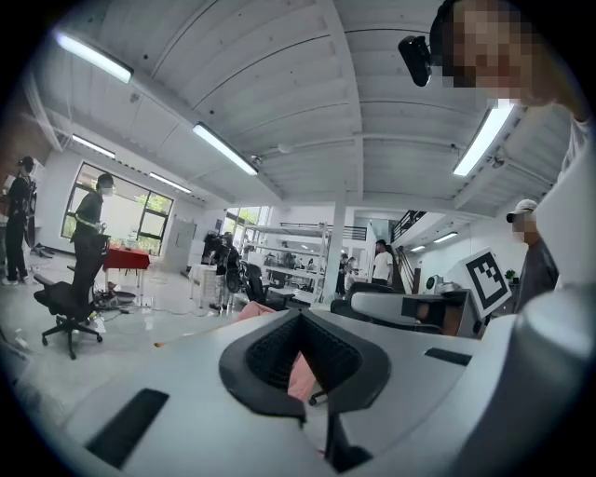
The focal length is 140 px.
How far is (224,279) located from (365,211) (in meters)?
6.938

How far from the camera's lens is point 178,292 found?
2526 millimetres

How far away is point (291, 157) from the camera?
218.3 centimetres

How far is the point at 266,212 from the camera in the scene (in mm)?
6674

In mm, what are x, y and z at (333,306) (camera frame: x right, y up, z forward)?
(261, -484, 945)

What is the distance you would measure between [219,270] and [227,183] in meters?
2.300

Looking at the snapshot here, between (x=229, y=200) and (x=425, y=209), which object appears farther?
(x=229, y=200)

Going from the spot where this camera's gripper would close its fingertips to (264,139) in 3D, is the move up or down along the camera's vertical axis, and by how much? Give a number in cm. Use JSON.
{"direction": "up", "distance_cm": 155.6}

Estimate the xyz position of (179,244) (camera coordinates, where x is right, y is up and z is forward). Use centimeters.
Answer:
(-402.3, -18.1, 395.7)

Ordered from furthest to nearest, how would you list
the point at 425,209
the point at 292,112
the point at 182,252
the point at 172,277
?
the point at 182,252 > the point at 172,277 > the point at 425,209 > the point at 292,112

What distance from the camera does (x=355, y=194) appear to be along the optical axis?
284.5 centimetres

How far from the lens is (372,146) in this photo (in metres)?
1.605

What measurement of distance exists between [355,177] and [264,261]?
2505 millimetres

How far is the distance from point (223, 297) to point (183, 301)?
83.6cm

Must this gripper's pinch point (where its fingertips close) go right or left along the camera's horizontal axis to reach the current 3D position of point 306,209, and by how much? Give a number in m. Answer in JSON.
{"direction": "right", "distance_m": 0.385}

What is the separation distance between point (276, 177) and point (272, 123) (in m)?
1.346

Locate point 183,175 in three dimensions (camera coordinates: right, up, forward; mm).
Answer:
(-2843, 1594, 2776)

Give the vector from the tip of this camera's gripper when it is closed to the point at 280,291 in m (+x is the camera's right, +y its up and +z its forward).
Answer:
(-0.333, -0.944, 2.484)

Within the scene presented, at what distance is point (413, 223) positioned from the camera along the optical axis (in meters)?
4.621

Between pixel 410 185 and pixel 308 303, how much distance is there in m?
2.919

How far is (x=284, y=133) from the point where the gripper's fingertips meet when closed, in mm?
2201

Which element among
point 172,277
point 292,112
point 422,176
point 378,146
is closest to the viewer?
point 292,112

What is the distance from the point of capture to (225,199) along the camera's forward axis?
3.998m

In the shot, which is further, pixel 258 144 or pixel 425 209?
pixel 425 209

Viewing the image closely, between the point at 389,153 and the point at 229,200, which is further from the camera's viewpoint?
the point at 229,200

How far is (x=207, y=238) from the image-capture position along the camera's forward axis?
4.911m

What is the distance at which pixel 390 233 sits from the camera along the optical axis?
264.44 inches
